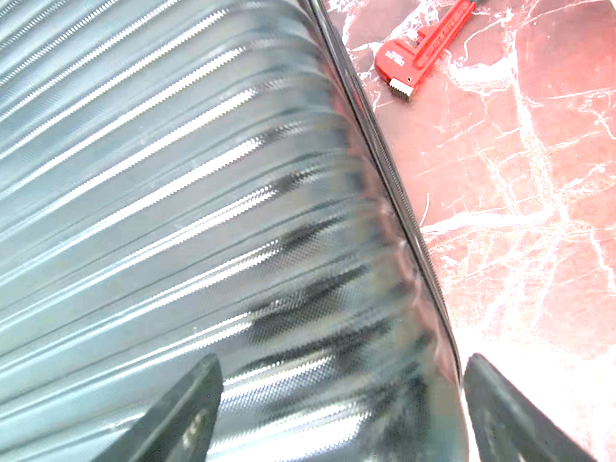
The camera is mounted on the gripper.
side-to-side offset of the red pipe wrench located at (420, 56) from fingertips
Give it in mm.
right by 84 mm
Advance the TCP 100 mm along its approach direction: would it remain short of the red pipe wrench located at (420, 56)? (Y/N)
Y
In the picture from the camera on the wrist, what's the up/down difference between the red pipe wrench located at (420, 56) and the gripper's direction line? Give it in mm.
up by 90 mm
